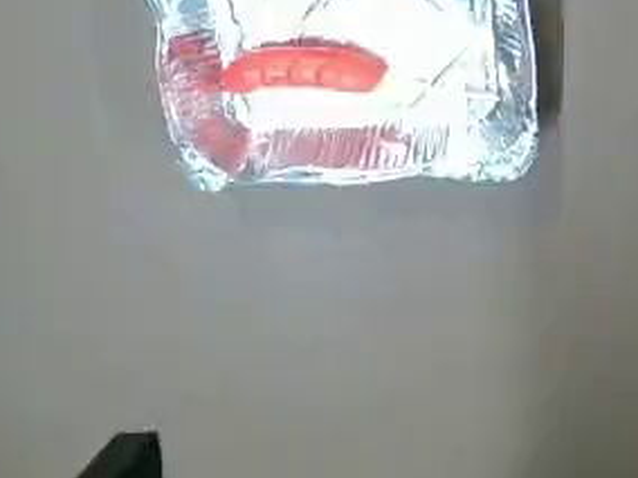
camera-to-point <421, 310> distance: 24.3 inches.
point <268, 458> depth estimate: 27.7 inches.
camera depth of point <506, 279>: 23.3 inches.
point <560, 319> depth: 23.4 inches.
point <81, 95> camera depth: 23.9 inches.
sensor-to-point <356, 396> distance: 26.0 inches.
